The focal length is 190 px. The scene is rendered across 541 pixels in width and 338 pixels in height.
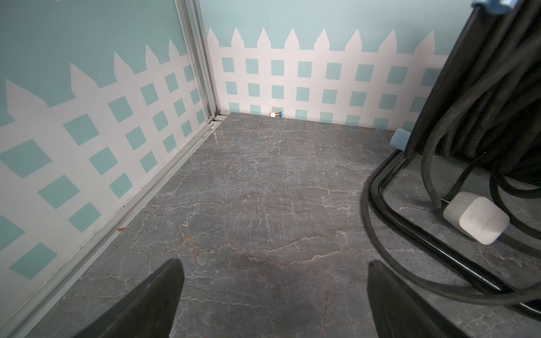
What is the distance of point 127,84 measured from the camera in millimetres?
291

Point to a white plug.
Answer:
[475,219]

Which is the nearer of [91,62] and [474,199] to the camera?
[474,199]

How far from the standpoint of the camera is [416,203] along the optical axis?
25.2 centimetres

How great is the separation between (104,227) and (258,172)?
244 mm

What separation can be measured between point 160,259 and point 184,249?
0.082ft

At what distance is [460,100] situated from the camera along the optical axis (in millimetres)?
137

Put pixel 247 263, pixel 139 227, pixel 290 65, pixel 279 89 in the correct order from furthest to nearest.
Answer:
1. pixel 279 89
2. pixel 290 65
3. pixel 139 227
4. pixel 247 263

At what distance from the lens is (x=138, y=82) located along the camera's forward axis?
307 mm

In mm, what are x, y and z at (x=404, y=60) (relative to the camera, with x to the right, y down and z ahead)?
(244, -181, 349)

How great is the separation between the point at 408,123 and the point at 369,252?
323 millimetres

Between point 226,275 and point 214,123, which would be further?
point 214,123

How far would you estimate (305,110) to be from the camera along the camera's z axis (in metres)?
0.454

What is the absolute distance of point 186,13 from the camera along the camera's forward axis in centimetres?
36.9

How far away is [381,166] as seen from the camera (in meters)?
0.301

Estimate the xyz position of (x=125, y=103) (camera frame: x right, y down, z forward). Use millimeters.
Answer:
(-227, -88, 291)

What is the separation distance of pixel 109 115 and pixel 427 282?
1.408 ft

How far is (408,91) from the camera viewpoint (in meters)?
0.374
